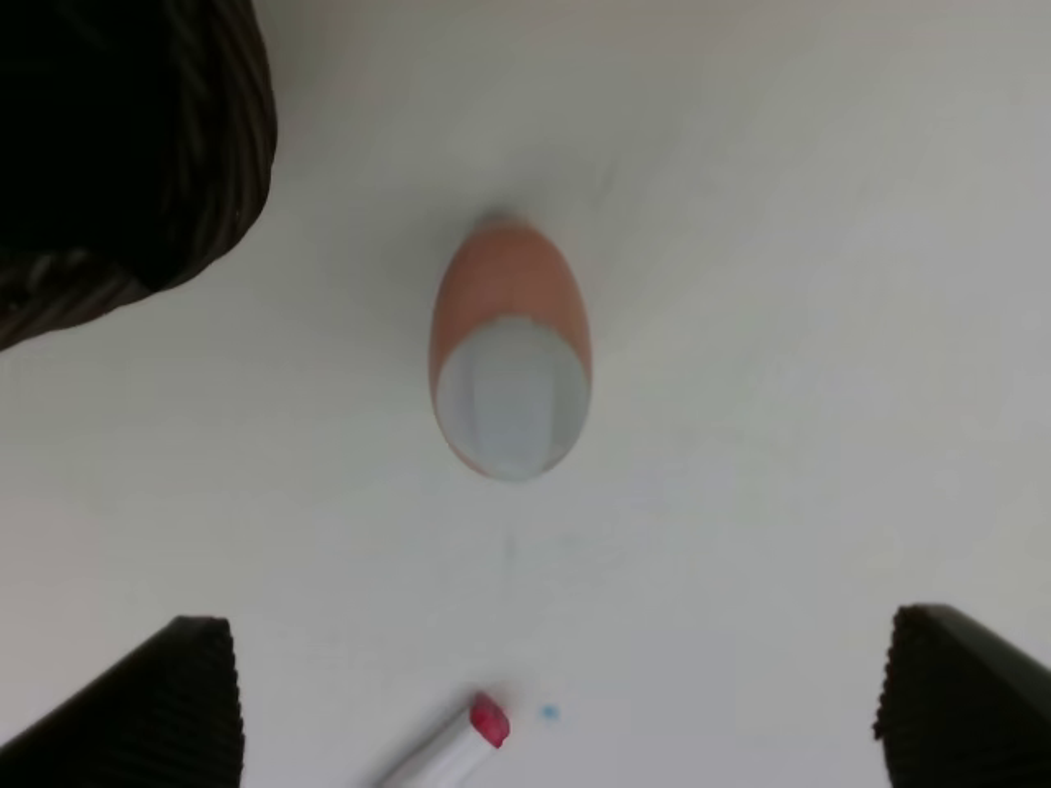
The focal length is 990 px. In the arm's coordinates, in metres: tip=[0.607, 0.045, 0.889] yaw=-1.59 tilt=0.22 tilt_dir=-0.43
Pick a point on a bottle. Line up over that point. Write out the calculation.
Bottle: pixel (511, 348)
Going straight down, the gripper lands at: (493, 395)
Gap right in the image ≈ -0.002 m
Gap up in the image ≈ 0.029 m
Image right, in the arm's axes = (cos(yaw), sin(yaw)) = (cos(-1.59), sin(-1.59)) = (-0.019, -1.000)
Image up, in the arm's axes = (-sin(yaw), cos(yaw)) = (1.000, -0.019)
Move = gap right × image right + gap up × image up = -0.002 × (-0.019, -1.000) + 0.029 × (1.000, -0.019) = (0.029, 0.001) m
Goal = tip + move = (0.607, 0.045) + (0.029, 0.001) = (0.636, 0.046) m
Length of the move = √(0.029² + 0.001²) = 0.029 m
Lined up before moving (within 0.02 m)? 0.029 ≥ 0.02, so no
